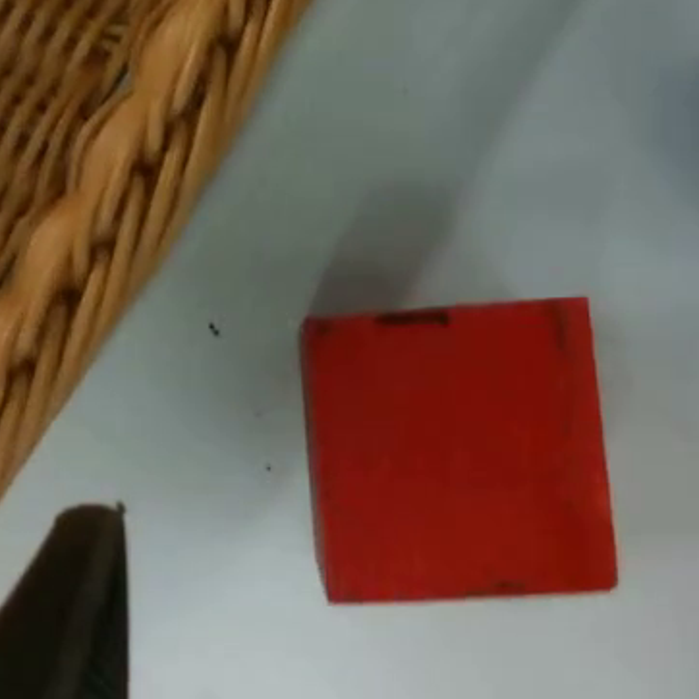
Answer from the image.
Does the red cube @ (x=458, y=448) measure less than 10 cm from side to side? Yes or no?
Yes.
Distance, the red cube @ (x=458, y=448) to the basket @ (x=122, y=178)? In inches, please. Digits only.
2.8
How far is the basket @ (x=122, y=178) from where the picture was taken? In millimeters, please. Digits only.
192
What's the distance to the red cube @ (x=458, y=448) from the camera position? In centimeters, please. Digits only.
19.8
